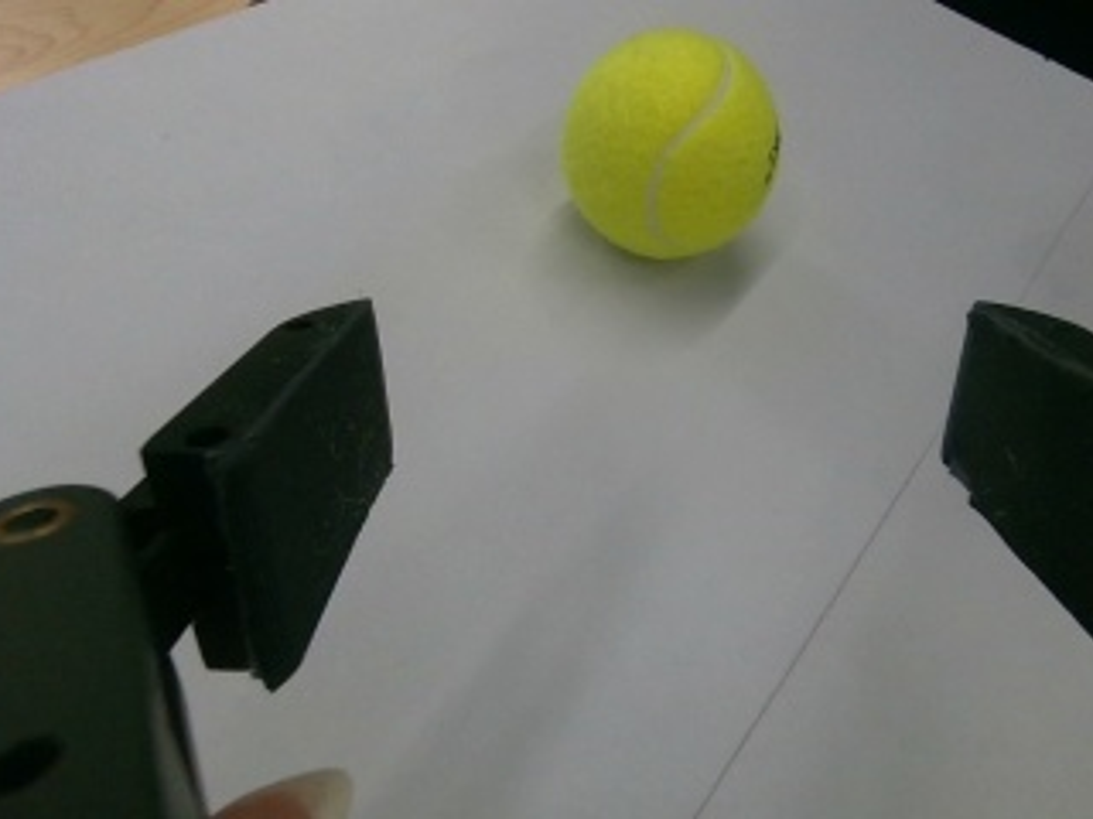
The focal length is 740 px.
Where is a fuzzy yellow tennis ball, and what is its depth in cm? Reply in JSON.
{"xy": [674, 134], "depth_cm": 19.8}
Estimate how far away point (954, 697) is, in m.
0.179
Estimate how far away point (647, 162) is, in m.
0.202
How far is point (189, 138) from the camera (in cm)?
23.9
